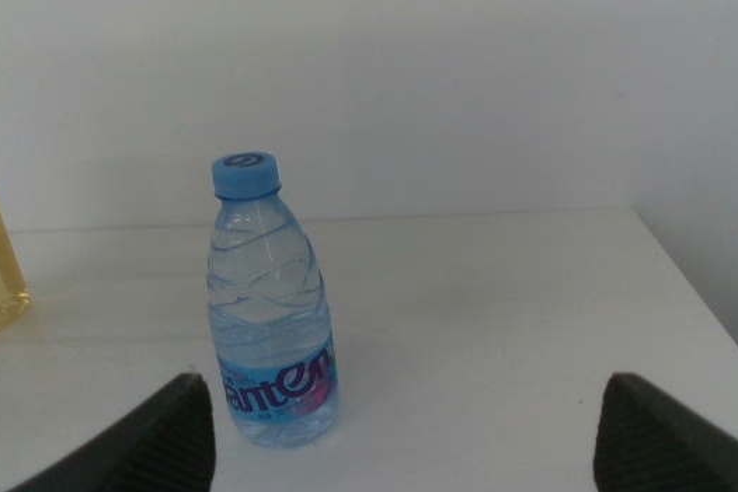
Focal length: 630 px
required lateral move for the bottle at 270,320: Left.
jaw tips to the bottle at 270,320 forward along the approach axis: 193 millimetres.
